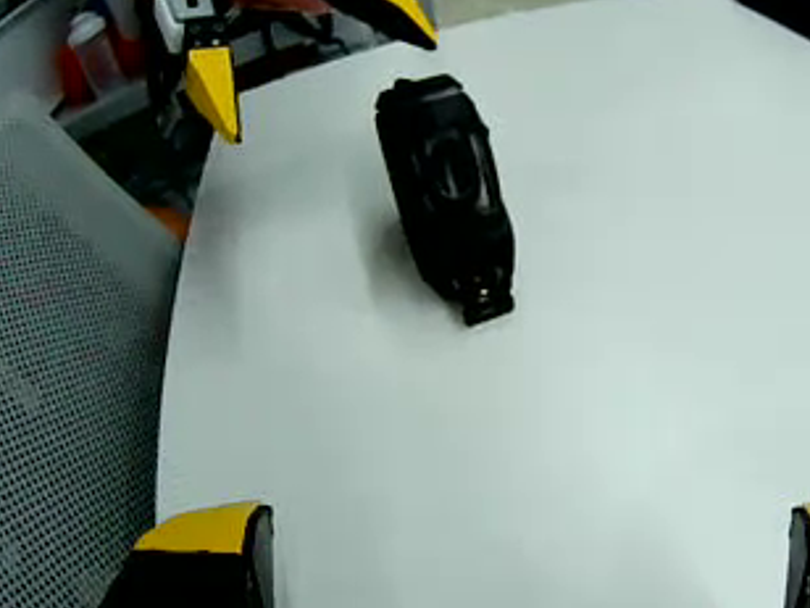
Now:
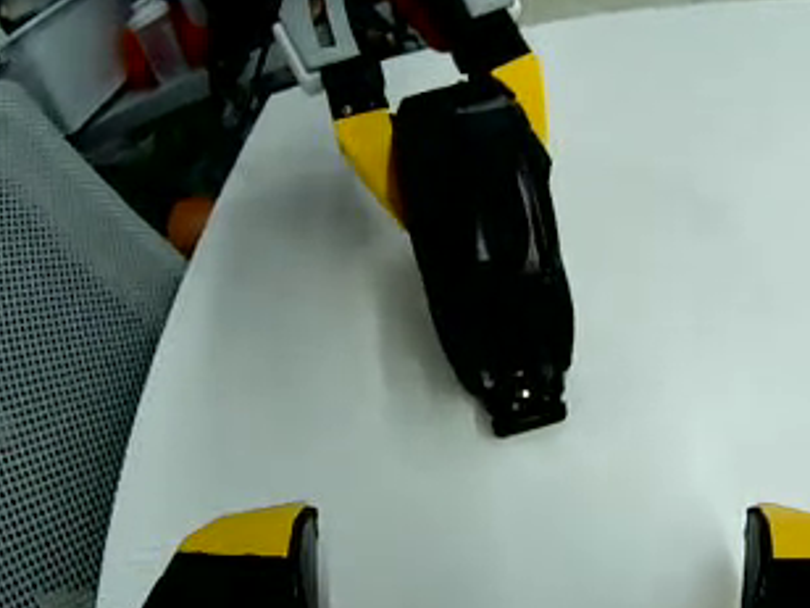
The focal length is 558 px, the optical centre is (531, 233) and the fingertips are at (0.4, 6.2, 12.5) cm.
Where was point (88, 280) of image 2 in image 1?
[103, 263]
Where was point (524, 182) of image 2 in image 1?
[475, 142]
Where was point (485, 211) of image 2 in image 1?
[450, 160]
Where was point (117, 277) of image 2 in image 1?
[127, 259]
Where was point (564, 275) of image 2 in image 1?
[511, 212]
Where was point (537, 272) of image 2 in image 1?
[493, 210]
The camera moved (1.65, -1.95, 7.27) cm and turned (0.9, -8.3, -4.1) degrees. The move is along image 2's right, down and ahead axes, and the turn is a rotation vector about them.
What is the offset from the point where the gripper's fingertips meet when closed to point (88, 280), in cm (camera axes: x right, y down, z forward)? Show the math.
In image 1: (103, 263)
Lens distortion: too large to triangulate
Depth ~ 22.3 cm
Right of the camera ~ -23.2 cm
Down from the camera ~ 2.4 cm
From the fingertips = (right, down, depth) - fingertips = (-23.2, 2.4, 22.3) - (0.4, 6.2, 12.5) = (-23.6, -3.8, 9.8) cm
Between the fingers? no
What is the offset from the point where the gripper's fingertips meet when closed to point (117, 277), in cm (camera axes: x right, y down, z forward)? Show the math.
In image 1: (127, 259)
Lens distortion: noticeable, but triangulation still works here
Without the rotation = (127, 259) rotated by (-0.9, 8.3, 4.1) degrees = (238, 241)
Parallax in x = 238 - 117 = 121 px
Pixels from centre = 238 - 531 = -293 px
Depth = (focal length * move right - pixels from centre * move ahead) / parallax = (558 * 1.65 - (-293) * 7.27) / 121 = (920.7 - (-2130.11)) / 121 = 3050.81 / 121 = 25.2 cm
Right of the camera ~ -23.5 cm
Down from the camera ~ 2.5 cm
From the fingertips = (right, down, depth) - fingertips = (-23.5, 2.5, 25.2) - (0.4, 6.2, 12.5) = (-23.9, -3.7, 12.7) cm
Between the fingers? no
